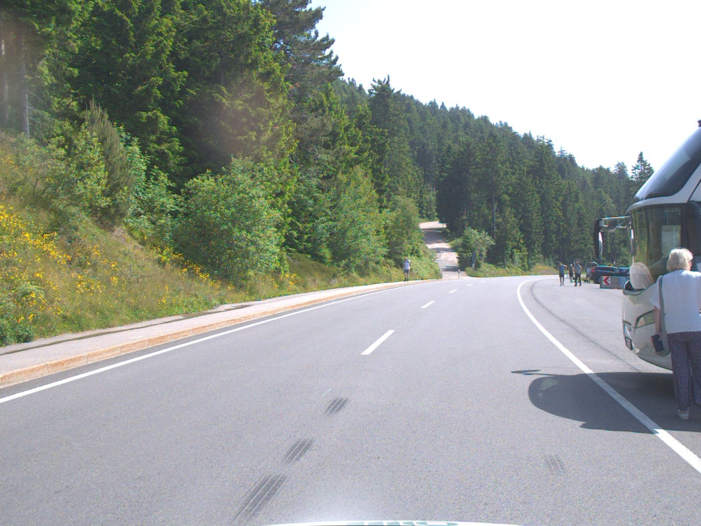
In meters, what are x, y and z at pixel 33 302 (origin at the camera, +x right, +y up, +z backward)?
(-6.03, -0.72, -13.59)

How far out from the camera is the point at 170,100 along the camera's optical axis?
107 feet

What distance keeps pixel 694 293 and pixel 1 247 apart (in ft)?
46.1

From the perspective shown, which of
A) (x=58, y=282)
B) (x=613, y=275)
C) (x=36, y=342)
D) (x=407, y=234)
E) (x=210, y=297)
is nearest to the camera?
(x=36, y=342)

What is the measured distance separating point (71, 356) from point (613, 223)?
812cm

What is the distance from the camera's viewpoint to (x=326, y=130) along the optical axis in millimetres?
46648

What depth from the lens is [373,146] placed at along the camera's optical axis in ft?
217

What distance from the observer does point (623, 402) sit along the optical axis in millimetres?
7838

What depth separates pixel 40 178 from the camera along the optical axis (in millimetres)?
22064

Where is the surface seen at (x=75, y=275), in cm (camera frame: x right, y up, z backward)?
(-676, -30, -1753)

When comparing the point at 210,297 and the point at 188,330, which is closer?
the point at 188,330

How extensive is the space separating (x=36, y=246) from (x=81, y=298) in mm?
1697

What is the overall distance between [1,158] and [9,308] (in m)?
11.9

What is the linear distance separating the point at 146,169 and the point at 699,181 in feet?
70.8

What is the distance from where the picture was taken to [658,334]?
7.22m

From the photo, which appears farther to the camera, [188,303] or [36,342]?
[188,303]

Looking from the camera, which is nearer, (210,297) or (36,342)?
(36,342)

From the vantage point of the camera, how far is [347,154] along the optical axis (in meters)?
55.3

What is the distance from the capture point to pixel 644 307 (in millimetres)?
8426

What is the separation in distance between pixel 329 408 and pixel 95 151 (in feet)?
48.1

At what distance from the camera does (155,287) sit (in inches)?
790

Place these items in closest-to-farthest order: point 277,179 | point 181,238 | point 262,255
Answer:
1. point 262,255
2. point 181,238
3. point 277,179

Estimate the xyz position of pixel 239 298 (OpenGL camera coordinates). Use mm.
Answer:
(-3940, -1215, -25289)
